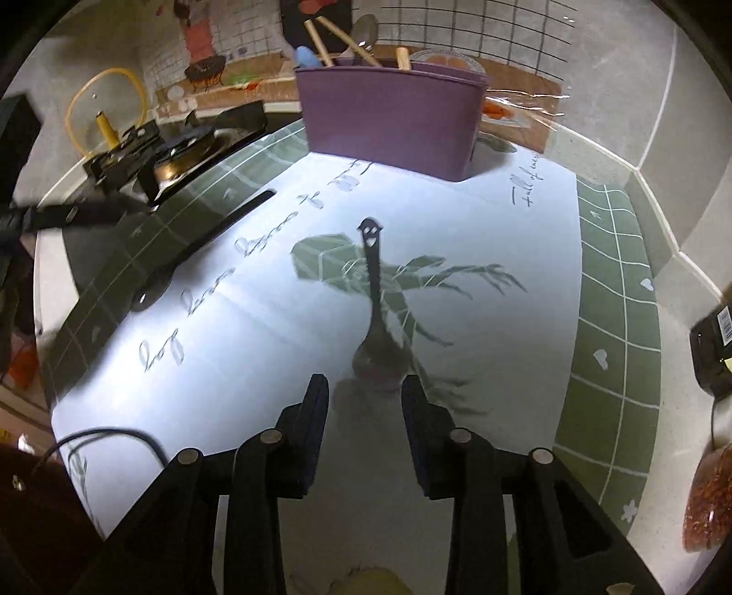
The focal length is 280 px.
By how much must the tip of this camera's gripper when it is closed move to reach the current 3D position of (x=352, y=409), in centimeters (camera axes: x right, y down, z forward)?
(-0.7, 1.3, 0.6)

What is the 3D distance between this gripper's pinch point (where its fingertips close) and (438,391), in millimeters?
39

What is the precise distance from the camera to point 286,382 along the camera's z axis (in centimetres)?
14.4

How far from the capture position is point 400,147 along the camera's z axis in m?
0.234

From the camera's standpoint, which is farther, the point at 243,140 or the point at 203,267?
the point at 243,140

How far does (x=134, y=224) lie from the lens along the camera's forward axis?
232mm

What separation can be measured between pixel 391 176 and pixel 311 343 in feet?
0.591

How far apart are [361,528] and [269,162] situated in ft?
1.092

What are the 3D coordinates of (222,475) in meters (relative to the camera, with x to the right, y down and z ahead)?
(-0.041, 0.047, 0.063)

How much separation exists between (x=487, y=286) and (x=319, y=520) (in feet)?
0.556

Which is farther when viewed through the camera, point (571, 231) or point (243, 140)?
point (243, 140)

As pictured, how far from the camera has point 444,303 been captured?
168mm

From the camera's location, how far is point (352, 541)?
0.099m

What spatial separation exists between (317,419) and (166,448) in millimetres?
112

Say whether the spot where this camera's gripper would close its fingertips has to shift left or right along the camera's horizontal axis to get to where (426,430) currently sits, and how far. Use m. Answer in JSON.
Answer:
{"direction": "right", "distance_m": 0.018}

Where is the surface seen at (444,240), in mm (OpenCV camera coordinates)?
(58, -52, 198)

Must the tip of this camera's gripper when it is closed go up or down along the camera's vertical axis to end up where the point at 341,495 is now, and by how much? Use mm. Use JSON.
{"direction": "down", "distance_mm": 50}

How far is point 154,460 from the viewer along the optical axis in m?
0.114

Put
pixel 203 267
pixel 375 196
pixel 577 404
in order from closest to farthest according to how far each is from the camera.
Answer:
pixel 577 404 < pixel 203 267 < pixel 375 196

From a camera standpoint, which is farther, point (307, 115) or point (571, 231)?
point (307, 115)

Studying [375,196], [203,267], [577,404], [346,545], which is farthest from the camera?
[375,196]

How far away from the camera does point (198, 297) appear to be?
177mm

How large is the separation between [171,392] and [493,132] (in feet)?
1.526

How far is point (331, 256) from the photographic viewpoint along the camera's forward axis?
0.192 meters

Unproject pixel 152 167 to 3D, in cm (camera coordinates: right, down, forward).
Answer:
(-24.3, -16.5, 22.3)

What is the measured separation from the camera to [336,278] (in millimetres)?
181

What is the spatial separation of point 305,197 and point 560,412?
0.254 metres
